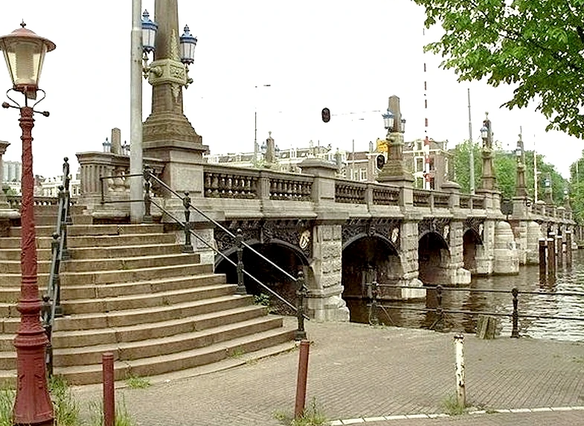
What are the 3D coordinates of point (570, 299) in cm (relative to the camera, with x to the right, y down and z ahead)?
(1214, 379, 2885)

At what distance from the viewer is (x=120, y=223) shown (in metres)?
12.7

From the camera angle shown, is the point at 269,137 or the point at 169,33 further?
the point at 269,137

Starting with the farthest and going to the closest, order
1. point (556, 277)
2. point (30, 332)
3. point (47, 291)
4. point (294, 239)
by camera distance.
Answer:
point (556, 277)
point (294, 239)
point (47, 291)
point (30, 332)

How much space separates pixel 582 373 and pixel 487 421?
11.6 ft

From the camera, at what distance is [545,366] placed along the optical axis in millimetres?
9924

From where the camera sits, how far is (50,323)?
7931 millimetres

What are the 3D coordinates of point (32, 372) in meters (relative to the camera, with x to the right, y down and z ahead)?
(-2.36, 1.45, 5.97)

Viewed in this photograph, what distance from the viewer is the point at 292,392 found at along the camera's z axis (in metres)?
7.67

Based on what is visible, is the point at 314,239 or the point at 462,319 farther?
the point at 462,319

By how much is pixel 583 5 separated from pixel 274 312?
34.5ft

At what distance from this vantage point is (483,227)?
124ft

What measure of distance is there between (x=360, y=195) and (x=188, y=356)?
13.0 m

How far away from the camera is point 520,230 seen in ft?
142

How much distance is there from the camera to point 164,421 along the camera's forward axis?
21.2 feet

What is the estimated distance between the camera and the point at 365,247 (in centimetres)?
2576

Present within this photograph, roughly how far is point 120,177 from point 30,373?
6.95 metres

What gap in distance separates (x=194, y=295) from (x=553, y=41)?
21.4 ft

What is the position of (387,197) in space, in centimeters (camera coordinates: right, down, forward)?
(339, -56, 2357)

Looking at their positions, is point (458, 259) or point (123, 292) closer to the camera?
point (123, 292)

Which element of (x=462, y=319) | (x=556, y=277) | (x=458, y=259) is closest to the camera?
(x=462, y=319)

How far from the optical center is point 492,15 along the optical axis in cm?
987

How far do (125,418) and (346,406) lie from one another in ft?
7.98
